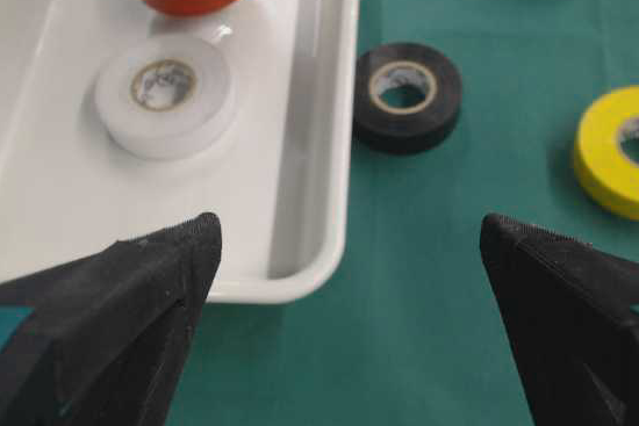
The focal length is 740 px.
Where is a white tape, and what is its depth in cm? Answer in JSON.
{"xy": [165, 95], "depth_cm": 43.0}
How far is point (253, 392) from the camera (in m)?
0.351
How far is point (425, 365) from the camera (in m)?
0.354
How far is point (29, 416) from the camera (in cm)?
8.9
